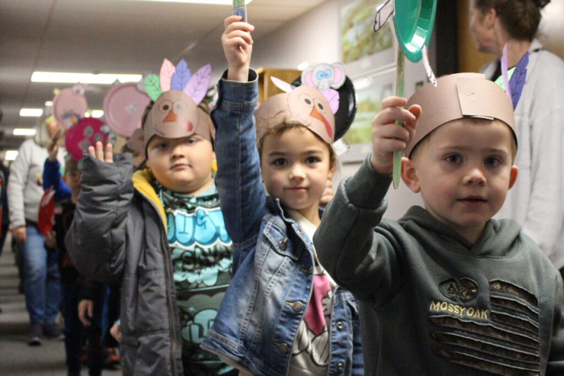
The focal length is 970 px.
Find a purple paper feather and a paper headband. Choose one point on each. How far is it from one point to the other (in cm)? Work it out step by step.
Purple paper feather: at (518, 79), depth ~ 159.7 cm
Paper headband: at (459, 103), depth ~ 149.3 cm
Difference in the image plane ~ 12.7 cm
Depth difference = 159.7 - 149.3 = 10.4 cm
Total distance = sqrt(difference in the image plane**2 + depth difference**2) = sqrt(12.7**2 + 10.4**2) = 16.4 cm
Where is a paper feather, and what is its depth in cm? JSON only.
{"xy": [505, 74], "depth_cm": 158.7}
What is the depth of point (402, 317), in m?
1.489
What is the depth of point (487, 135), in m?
1.487
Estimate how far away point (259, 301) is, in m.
1.721
